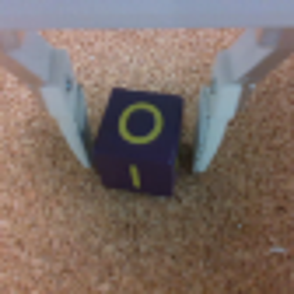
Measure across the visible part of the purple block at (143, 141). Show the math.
Physical span ≈ 3.6 cm
Edges: (100, 136), (176, 146)
Span in the image = √((176 − 100)² + (146 − 136)²) = 77 px
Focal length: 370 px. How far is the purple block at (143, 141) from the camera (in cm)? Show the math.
Depth = focal length × physical span ÷ span in the image = 370 × 3.6 ÷ 77 = 17.3 cm
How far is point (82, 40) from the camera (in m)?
0.23
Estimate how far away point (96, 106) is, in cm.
20.5
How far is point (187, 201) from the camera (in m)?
0.17
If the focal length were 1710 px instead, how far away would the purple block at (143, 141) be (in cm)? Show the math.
Depth = focal length × physical span ÷ span in the image = 1710 × 3.6 ÷ 77 = 79.9 cm
